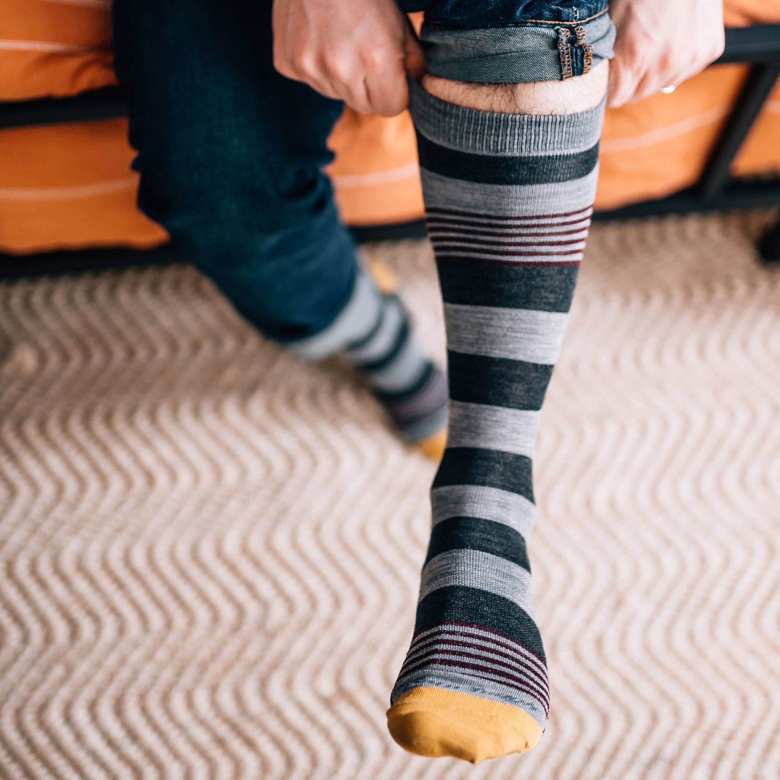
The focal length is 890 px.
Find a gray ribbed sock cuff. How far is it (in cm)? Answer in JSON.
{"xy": [503, 128], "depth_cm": 64.4}
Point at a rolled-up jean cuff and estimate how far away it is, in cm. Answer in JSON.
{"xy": [518, 51], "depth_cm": 62.2}
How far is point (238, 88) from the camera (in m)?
0.73
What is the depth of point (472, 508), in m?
0.70
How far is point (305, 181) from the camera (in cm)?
80.2
